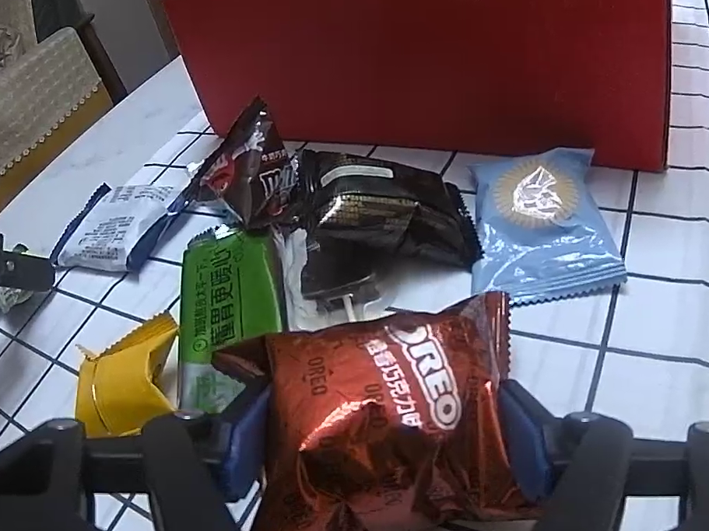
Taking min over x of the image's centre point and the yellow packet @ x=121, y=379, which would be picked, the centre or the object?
the object
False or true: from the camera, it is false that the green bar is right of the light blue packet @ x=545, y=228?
true
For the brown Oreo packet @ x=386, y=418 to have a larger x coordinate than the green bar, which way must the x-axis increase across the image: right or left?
right
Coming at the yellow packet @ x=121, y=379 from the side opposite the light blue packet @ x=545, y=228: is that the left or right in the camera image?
left
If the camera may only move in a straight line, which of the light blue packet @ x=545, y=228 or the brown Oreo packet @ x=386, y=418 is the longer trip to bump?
the light blue packet
